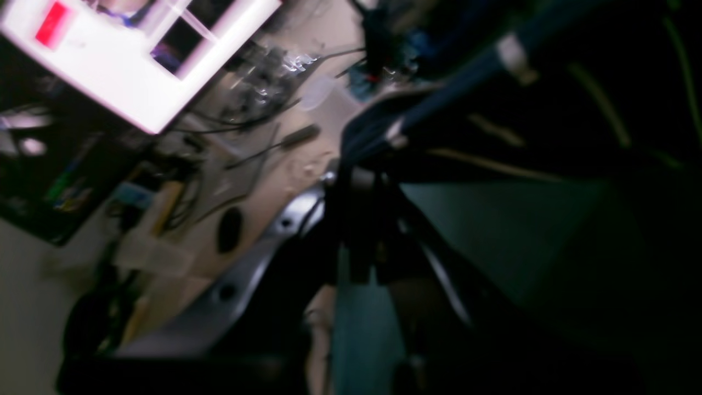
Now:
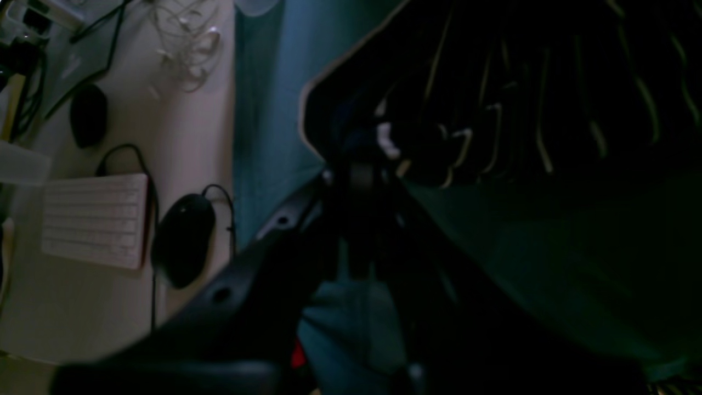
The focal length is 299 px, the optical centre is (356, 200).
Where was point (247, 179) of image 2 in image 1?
[345, 318]
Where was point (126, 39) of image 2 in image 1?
[265, 174]
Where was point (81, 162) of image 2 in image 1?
[215, 265]
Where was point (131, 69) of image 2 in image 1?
[265, 197]
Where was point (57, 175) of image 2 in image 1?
[194, 272]
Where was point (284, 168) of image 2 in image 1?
[380, 315]
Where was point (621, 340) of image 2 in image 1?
out of view
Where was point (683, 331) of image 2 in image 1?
out of view
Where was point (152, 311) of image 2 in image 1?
out of view
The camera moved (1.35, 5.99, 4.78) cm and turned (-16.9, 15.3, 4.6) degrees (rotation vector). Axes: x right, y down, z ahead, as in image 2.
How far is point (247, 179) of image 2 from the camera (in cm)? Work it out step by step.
Same point in image 1: (345, 318)
Lens distortion: small
Corrected for the turn = (345, 318) rotated by (16.9, -15.3, -4.6) degrees = (271, 230)
Parallax in y = 230 - 179 = 51 px
Pixels from centre = 230 - 200 = 30 px
Depth = (focal length * move down - pixels from centre * move ahead) / parallax = (299 * 5.99 - 30 * 4.78) / 51 = (1791.01 - 143.4) / 51 = 1647.61 / 51 = 32.3 cm
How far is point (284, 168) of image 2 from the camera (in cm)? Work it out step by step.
Same point in image 1: (380, 315)
Lens distortion: small
Corrected for the turn = (380, 315) rotated by (16.9, -15.3, -4.6) degrees = (305, 223)
Parallax in y = 223 - 168 = 55 px
Pixels from centre = 223 - 200 = 23 px
Depth = (focal length * move down - pixels from centre * move ahead) / parallax = (299 * 5.99 - 23 * 4.78) / 55 = (1791.01 - 109.94) / 55 = 1681.07 / 55 = 30.6 cm
